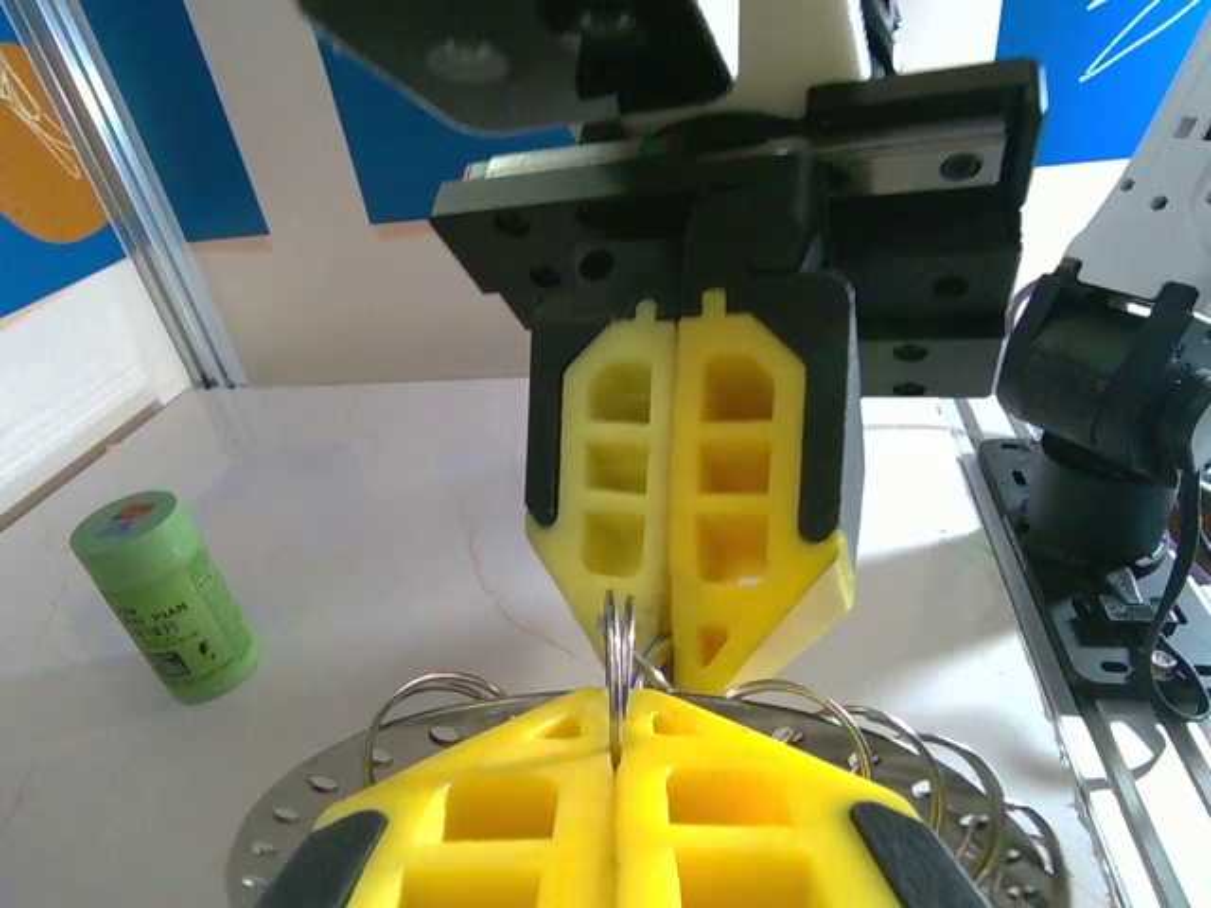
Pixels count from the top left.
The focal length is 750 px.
Along its longest axis, the green cylinder at (140, 549) measures 11.4 cm.
Looking through the camera, the green cylinder at (140, 549) is about 34.6 cm away.
